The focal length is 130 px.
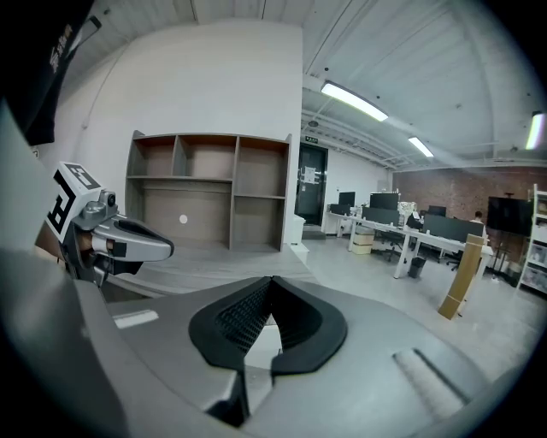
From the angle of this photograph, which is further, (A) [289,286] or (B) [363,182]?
(B) [363,182]

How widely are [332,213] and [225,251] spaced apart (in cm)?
335.7

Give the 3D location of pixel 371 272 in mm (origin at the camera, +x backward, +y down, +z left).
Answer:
(-1694, 941, -1563)

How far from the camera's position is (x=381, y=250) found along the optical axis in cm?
253.3

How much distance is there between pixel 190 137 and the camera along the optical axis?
1.708 feet

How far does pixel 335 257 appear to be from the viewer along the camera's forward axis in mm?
2333

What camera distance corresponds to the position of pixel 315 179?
11.814 ft

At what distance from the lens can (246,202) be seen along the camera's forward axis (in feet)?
2.342

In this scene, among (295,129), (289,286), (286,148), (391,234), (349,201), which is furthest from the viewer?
(349,201)

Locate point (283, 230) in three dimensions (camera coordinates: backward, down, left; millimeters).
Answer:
(-640, 82, -44)

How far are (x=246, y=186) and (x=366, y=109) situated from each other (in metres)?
2.143

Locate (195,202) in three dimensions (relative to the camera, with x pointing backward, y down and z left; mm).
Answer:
(-659, -67, 445)

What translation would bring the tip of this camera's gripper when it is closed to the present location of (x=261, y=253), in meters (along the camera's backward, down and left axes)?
(-0.503, 0.139, 0.054)

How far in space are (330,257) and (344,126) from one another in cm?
279.8

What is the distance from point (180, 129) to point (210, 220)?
58.7cm

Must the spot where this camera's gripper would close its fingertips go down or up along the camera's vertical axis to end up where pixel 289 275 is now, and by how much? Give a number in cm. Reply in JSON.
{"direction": "down", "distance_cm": 16.7}

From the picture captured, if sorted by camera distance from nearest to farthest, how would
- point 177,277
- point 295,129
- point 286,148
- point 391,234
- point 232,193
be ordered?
point 177,277 < point 232,193 < point 286,148 < point 295,129 < point 391,234

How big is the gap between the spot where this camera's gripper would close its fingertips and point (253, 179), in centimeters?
65.6

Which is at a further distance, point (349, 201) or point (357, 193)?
point (357, 193)

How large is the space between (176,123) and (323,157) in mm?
3787

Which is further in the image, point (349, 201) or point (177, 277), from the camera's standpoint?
point (349, 201)

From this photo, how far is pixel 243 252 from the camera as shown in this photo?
23.26 inches

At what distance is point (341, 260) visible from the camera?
7.106 feet

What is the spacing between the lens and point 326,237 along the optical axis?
3.672 metres

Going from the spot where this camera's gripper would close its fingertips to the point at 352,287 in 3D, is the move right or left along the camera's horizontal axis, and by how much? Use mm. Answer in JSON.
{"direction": "right", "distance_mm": 1007}

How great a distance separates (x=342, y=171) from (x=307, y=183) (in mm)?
1249

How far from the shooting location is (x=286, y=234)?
0.802 m
